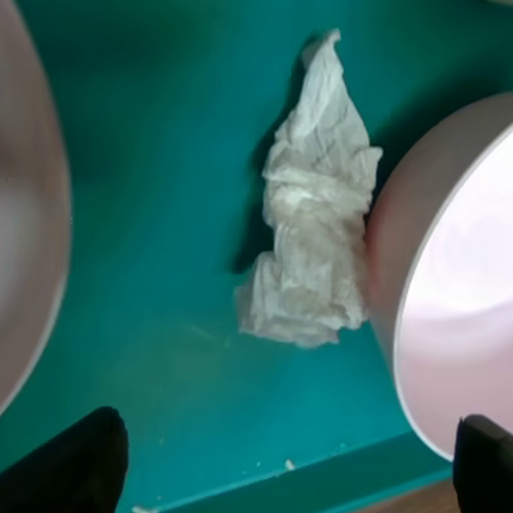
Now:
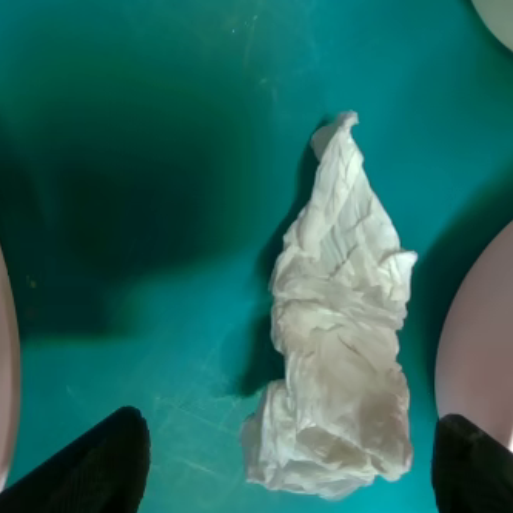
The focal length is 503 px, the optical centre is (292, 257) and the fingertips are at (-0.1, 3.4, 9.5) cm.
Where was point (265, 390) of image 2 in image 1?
[256, 260]
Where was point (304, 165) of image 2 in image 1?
[294, 73]
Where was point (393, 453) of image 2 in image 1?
[355, 304]
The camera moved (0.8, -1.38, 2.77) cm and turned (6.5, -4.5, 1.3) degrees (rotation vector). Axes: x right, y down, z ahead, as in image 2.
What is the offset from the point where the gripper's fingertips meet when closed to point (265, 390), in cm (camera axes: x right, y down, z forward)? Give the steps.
In image 1: (256, 260)
Lens distortion: small
With the camera's turn undone = (256, 260) rotated by (-6.5, 4.5, -1.3) degrees = (296, 318)
Disparity in y = 318 - 390 = -72 px
Pixels from centre = 318 - 257 = 61 px
Depth = (focal length × move down - pixels from centre × move ahead) / disparity = (503 × (-1.38) - 61 × 2.77) / (-72) = (-694.14 - 168.97) / (-72) = -863.11 / (-72) = 12.0 cm
Right of the camera = (x - centre x) × depth / focal length = (265 - 292) × 12.0 / 503 = -0.6 cm
Down from the camera = (y - centre y) × depth / focal length = (390 - 257) × 12.0 / 503 = 3.2 cm
Offset = (right, down, depth) - fingertips = (-0.6, 3.2, 12.0) - (-0.1, 3.4, 9.5) = (-0.5, -0.2, 2.5) cm
Is that point where the fingertips would close? no
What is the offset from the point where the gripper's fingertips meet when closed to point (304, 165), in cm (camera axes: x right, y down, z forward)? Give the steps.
In image 1: (294, 73)
Lens distortion: small
With the camera's turn undone = (294, 73) rotated by (-6.5, 4.5, -1.3) degrees = (329, 135)
Disparity in y = 135 - 165 = -30 px
Pixels from centre = 135 - 257 = -122 px
Depth = (focal length × move down - pixels from centre × move ahead) / disparity = (503 × (-1.38) - (-122) × 2.77) / (-30) = (-694.14 - (-337.94)) / (-30) = -356.2 / (-30) = 11.9 cm
Right of the camera = (x - centre x) × depth / focal length = (304 - 292) × 11.9 / 503 = 0.3 cm
Down from the camera = (y - centre y) × depth / focal length = (165 - 257) × 11.9 / 503 = -2.2 cm
Offset = (right, down, depth) - fingertips = (0.3, -2.2, 11.9) - (-0.1, 3.4, 9.5) = (0.4, -5.6, 2.4) cm
Is that point where the fingertips would close? no
